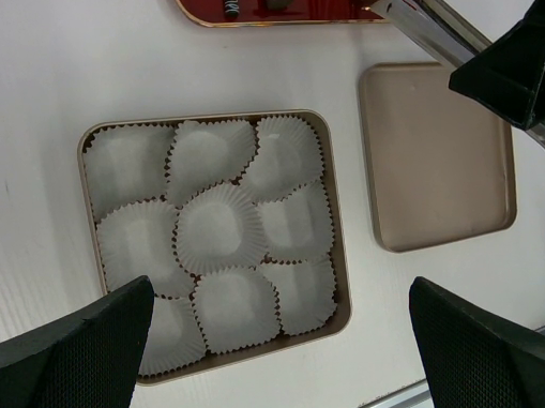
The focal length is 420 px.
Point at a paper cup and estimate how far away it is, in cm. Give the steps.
Pixel: (236, 300)
Edge pixels: (227, 269), (246, 346)
Apparent span = sqrt((246 - 227)**2 + (346 - 269)**2) = 79 px
Physical span ~ 6.5 cm
Depth = focal length * physical span / apparent span = 420 * 6.5 / 79 = 34.6 cm
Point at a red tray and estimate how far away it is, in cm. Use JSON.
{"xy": [318, 0], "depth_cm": 37.8}
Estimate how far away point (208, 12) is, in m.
0.343
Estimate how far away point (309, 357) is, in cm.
39.6
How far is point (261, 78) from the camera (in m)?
0.364
